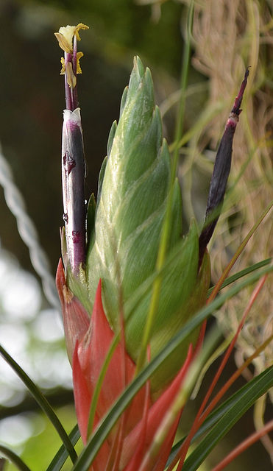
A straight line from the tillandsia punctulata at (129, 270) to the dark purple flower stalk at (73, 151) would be 2.9 cm long.
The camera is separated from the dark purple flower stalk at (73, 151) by 15.2 cm.
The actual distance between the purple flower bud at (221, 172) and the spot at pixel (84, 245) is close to 3.3 cm.
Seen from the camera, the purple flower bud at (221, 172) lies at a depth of 14.5 cm.
